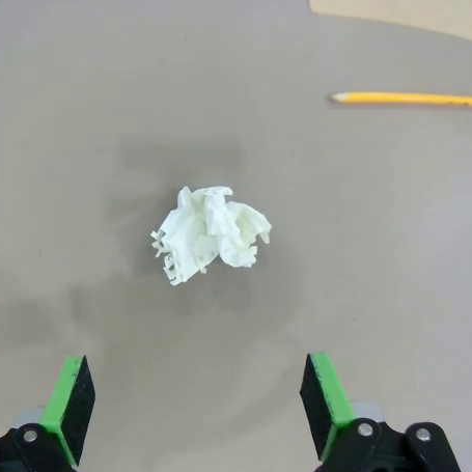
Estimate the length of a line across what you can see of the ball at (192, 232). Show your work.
Real size ≈ 7.3 cm
Edge pixels: (152, 242), (263, 216)
Size in the image = √((263 − 152)² + (242 − 216)²) = 114 px
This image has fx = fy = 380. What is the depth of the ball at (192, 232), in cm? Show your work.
Distance = focal length × real size ÷ size in the image = 380 × 7.3 ÷ 114 = 24.3 cm
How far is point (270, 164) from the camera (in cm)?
25.3
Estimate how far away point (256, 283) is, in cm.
26.2
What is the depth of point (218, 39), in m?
0.238
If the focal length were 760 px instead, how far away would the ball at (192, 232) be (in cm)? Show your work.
Distance = focal length × real size ÷ size in the image = 760 × 7.3 ÷ 114 = 48.7 cm
